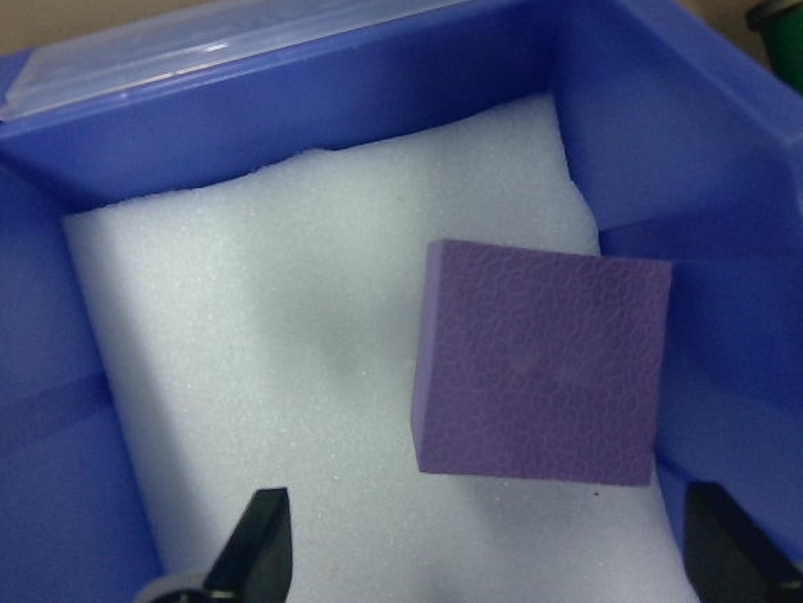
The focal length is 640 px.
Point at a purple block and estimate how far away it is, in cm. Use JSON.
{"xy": [540, 365], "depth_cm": 16.4}
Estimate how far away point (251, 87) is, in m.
0.19
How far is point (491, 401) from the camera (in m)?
0.16
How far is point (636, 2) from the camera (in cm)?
16.1
